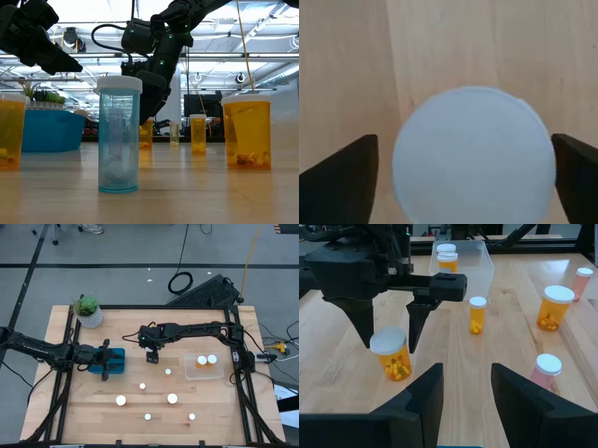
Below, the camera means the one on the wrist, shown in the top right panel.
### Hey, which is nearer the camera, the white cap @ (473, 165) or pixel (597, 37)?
The white cap @ (473, 165) is in front.

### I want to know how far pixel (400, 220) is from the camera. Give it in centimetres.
I'd estimate 15.9 centimetres.

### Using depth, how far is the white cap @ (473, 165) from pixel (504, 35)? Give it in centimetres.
Just about 8.3 centimetres.

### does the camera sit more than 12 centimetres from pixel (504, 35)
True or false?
True

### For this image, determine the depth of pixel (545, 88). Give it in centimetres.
I'd say 15.9 centimetres.

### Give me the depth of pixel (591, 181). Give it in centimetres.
8.5 centimetres, roughly.

